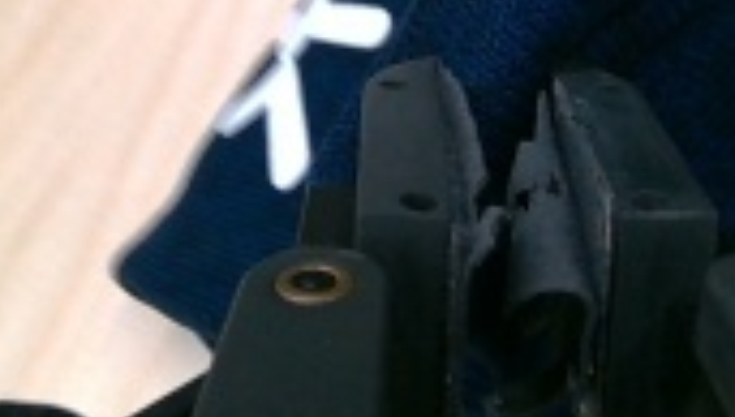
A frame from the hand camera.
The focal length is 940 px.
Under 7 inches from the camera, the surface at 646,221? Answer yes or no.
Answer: yes
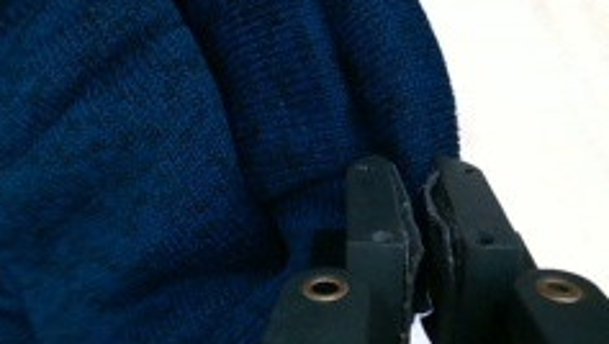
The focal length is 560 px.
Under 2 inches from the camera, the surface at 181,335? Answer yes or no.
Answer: no
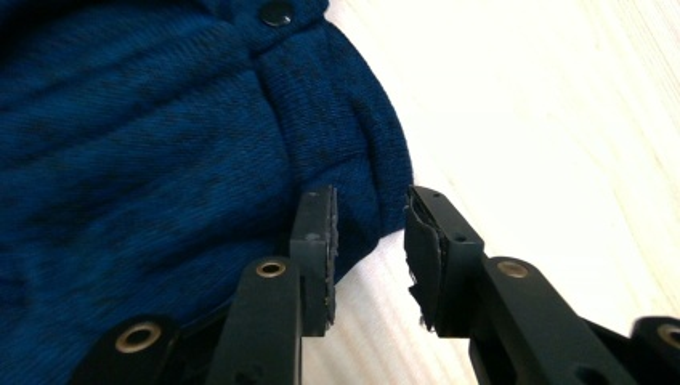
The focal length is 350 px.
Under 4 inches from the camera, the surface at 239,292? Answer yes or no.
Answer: yes
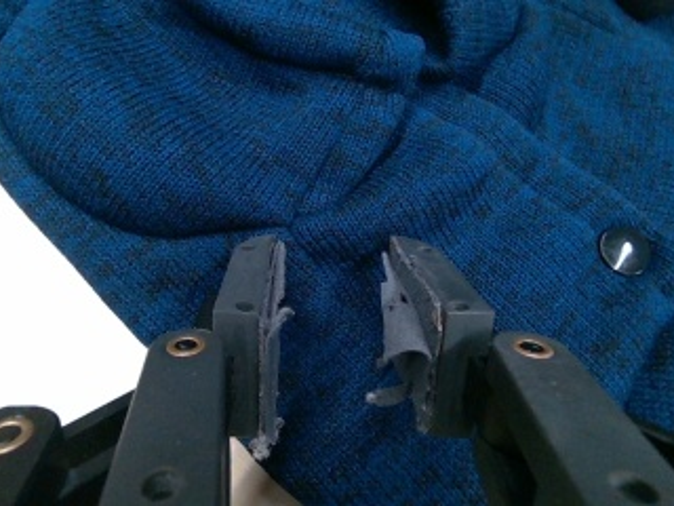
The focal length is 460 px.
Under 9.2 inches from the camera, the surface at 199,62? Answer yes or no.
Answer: yes
